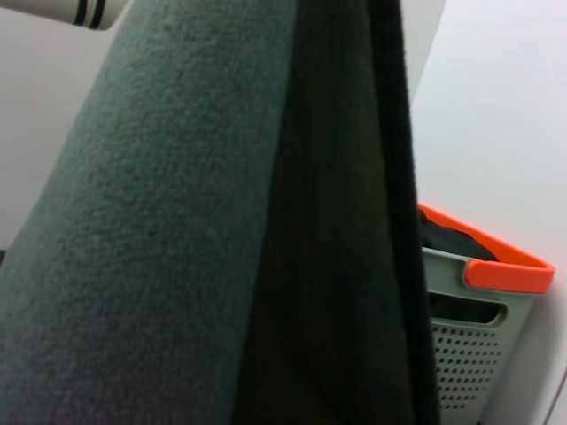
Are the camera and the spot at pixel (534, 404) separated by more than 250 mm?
Yes
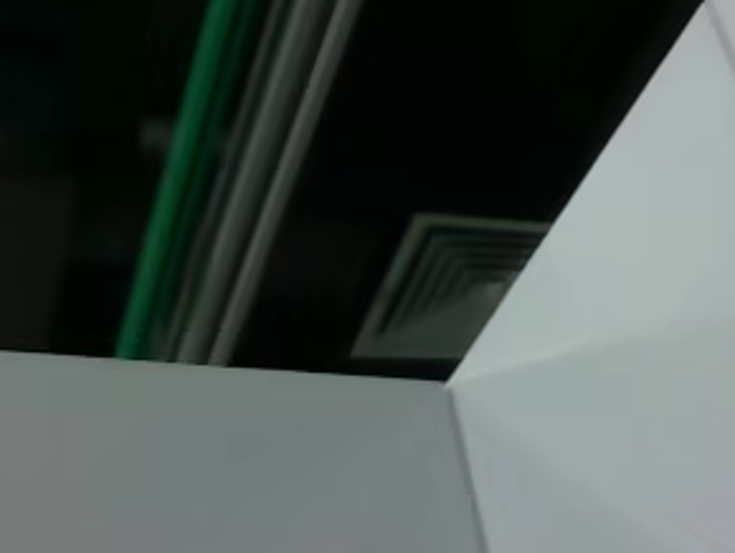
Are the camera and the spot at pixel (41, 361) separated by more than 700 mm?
Yes
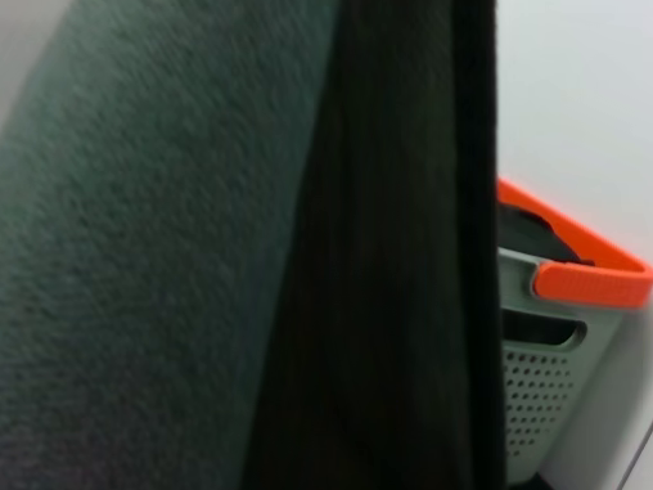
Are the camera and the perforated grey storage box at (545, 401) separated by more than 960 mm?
No
